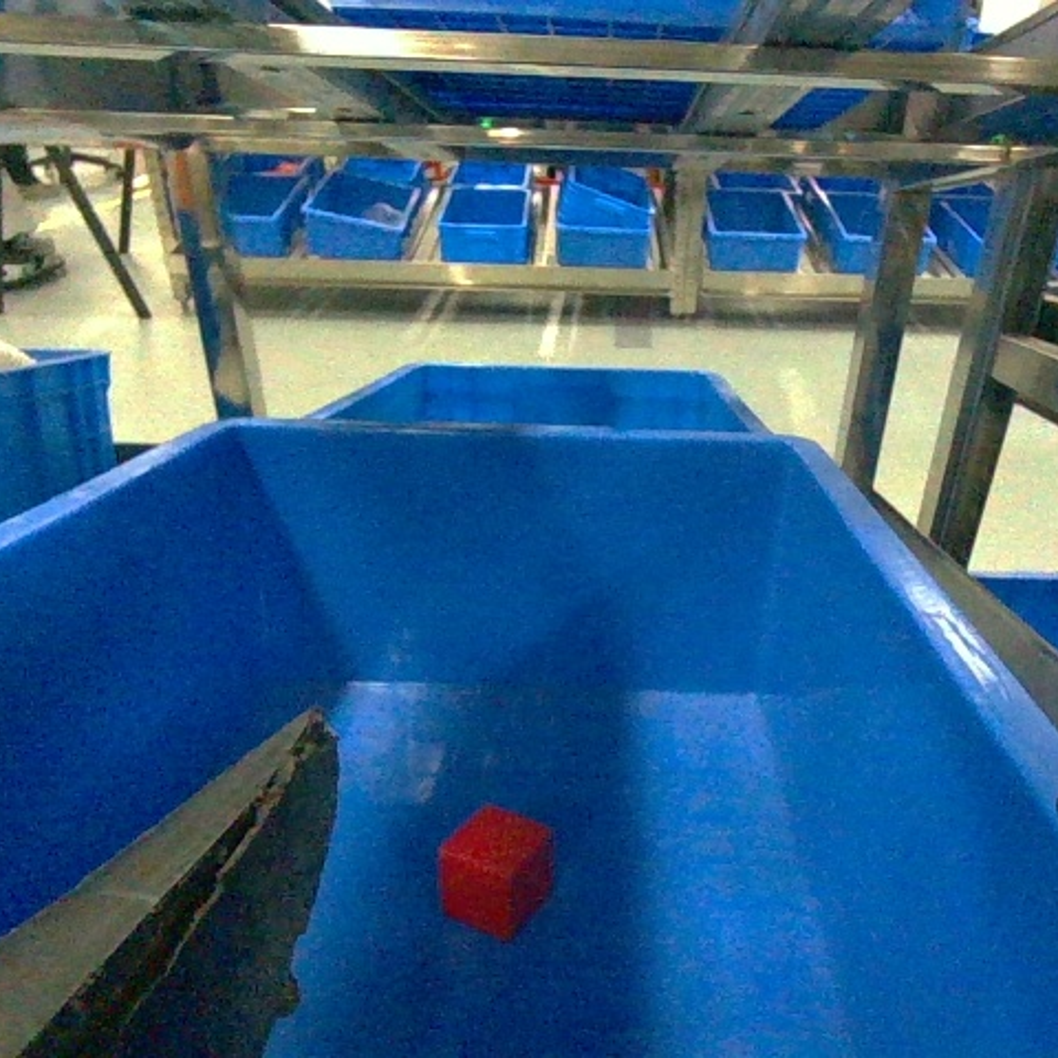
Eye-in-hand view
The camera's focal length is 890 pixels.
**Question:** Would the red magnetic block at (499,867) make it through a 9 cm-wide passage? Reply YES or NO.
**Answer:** YES.

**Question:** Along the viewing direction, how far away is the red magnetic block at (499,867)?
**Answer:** 36.3 cm.

